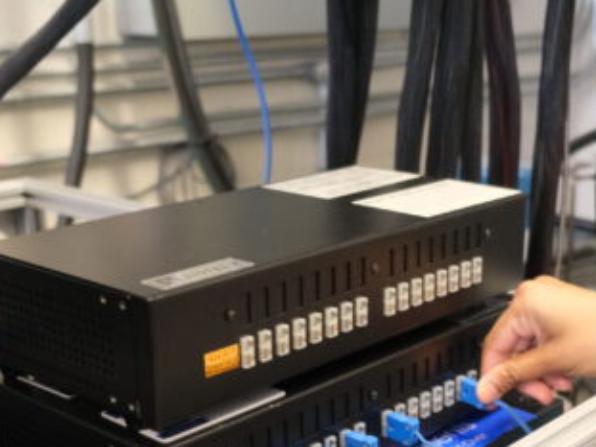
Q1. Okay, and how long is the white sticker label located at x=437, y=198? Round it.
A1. Approximately 6 in.

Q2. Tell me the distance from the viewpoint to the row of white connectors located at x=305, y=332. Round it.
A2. Approximately 44 in.

